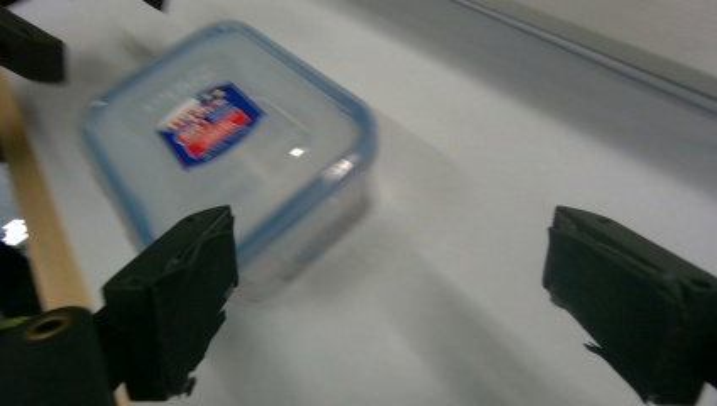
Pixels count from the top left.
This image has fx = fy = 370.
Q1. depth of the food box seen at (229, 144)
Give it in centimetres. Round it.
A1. 14 cm

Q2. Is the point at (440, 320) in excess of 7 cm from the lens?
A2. Yes

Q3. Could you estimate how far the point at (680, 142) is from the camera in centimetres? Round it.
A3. 16 cm

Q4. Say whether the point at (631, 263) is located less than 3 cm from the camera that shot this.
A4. No

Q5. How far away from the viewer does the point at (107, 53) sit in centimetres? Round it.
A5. 28 cm

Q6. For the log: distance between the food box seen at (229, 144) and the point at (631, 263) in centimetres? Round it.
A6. 13 cm

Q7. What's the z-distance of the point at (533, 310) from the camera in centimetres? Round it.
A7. 14 cm

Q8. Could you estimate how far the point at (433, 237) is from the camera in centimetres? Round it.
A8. 16 cm

